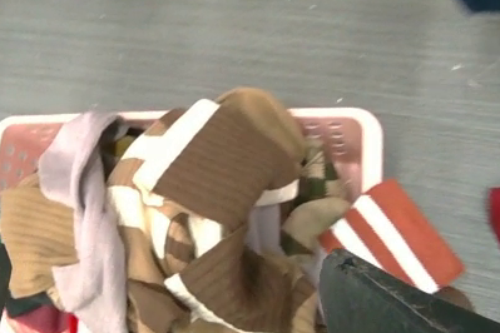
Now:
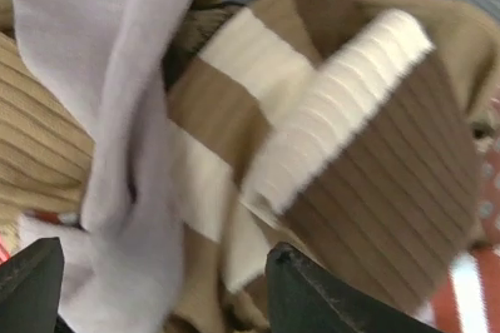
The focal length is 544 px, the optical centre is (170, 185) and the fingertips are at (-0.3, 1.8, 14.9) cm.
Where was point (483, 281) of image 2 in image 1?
[353, 226]
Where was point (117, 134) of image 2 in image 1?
[75, 190]
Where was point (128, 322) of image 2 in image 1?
[99, 279]
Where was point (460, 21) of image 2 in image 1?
[242, 95]
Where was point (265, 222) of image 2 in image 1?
[157, 205]
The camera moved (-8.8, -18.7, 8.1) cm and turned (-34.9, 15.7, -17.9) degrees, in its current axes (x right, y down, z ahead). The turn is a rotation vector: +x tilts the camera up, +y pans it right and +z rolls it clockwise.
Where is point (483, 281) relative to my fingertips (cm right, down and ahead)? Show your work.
Same point in image 1: (353, 226)
Lens distortion: small
With the camera's turn undone = (353, 226) rotated by (34.9, -15.7, 17.9) degrees = (241, -86)
Parallax in y = -86 - 281 = -367 px
Pixels from centre = -86 - 185 = -271 px
Depth = (focal length * move down - pixels from centre * move ahead) / parallax = (544 * (-18.7) - (-271) * 8.1) / (-367) = (-10172.8 - (-2195.1)) / (-367) = -7977.7 / (-367) = 21.7 cm
Right of the camera ~ 12.6 cm
Down from the camera ~ 3.9 cm
From the fingertips = (right, down, depth) - fingertips = (12.6, 3.9, 21.7) - (-0.3, 1.8, 14.9) = (12.9, 2.1, 6.8) cm
Between the fingers? no
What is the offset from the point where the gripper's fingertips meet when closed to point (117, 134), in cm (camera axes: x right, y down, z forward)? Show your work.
Same point in image 1: (75, 190)
Lens distortion: small
With the camera's turn undone = (75, 190) rotated by (34.9, -15.7, 17.9) degrees = (-70, -279)
Parallax in y = -279 - 134 = -413 px
Pixels from centre = -279 - 185 = -464 px
Depth = (focal length * move down - pixels from centre * move ahead) / parallax = (544 * (-18.7) - (-464) * 8.1) / (-413) = (-10172.8 - (-3758.4)) / (-413) = -6414.4 / (-413) = 15.5 cm
Right of the camera = (x - centre x) * depth / focal length = (117 - 170) * 15.5 / 544 = -1.5 cm
Down from the camera = (y - centre y) * depth / focal length = (134 - 185) * 15.5 / 544 = -1.5 cm
From the fingertips = (right, down, depth) - fingertips = (-1.5, -1.5, 15.5) - (-0.3, 1.8, 14.9) = (-1.2, -3.3, 0.6) cm
Between the fingers? no
